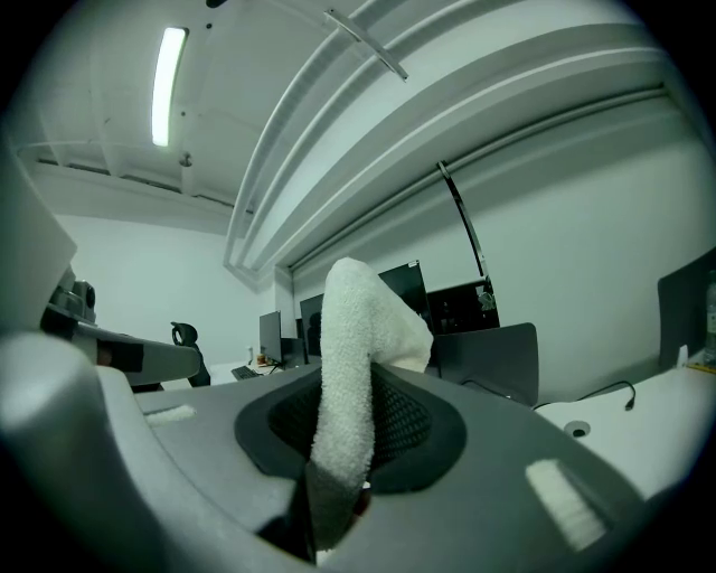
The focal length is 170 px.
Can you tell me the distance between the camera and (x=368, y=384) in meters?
0.091

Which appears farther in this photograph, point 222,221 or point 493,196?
point 222,221

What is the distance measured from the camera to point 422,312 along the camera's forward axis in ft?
1.069

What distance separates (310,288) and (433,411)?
48.64 inches

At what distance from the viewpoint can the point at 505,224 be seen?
1.473ft

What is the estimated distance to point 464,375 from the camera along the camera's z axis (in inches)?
13.67

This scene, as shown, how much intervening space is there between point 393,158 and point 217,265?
1862 millimetres

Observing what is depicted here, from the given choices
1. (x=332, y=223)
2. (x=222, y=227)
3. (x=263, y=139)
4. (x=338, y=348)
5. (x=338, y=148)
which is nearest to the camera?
(x=338, y=348)

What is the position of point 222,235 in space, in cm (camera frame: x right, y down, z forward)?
(-154.6, -52.2, 155.6)

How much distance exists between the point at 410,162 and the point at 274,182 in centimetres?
65.8

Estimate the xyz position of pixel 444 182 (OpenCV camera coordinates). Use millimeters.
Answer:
(354, -412, 599)

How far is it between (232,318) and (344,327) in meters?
1.847

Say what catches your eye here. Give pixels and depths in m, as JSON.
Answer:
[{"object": "fluffy white cloth", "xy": [355, 336], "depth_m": 0.098}]

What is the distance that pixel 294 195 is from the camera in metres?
0.974

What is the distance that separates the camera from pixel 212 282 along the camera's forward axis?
53.70 inches

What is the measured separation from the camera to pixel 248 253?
1.499 meters

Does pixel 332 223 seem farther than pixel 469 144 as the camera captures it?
Yes

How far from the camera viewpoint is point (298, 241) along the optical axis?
1.062 m
